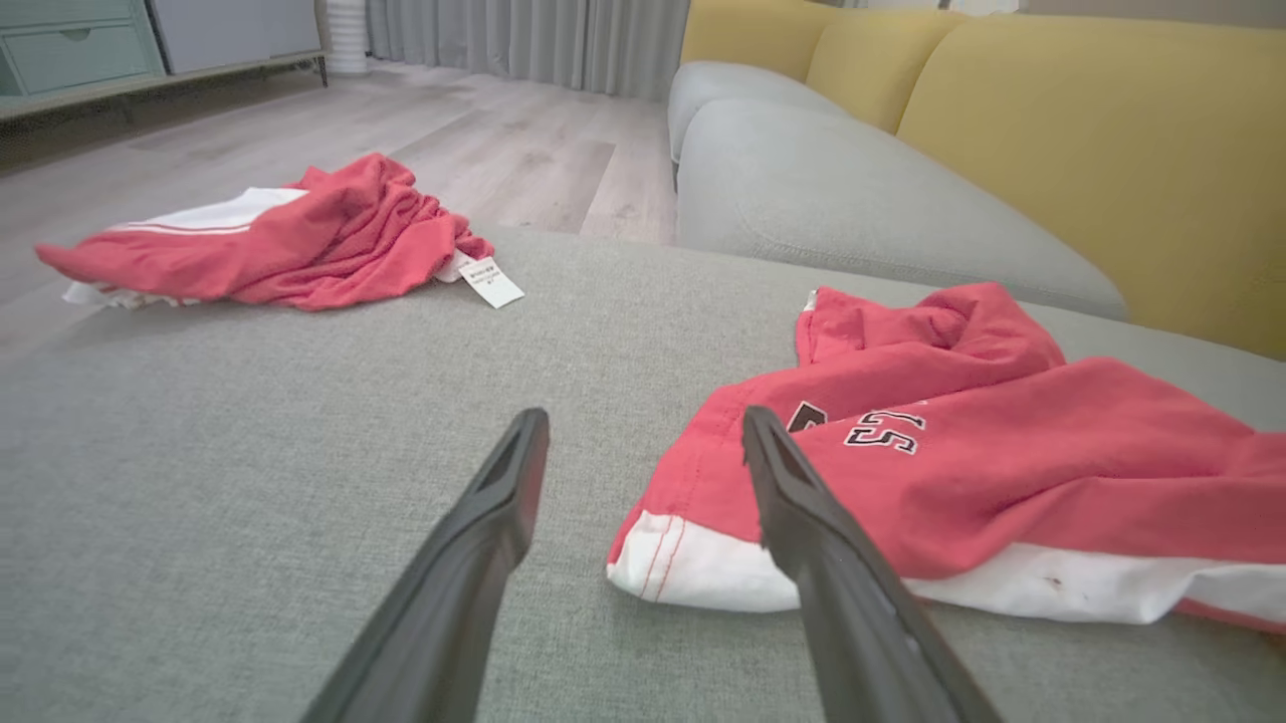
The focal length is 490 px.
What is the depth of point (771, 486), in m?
0.087
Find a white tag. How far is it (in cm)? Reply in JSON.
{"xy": [479, 272], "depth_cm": 29.9}
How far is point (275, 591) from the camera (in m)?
0.155
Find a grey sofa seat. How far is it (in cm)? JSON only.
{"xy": [247, 443], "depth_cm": 19.6}
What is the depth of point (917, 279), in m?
0.587
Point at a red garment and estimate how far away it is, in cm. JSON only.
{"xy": [350, 244], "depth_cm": 29.5}
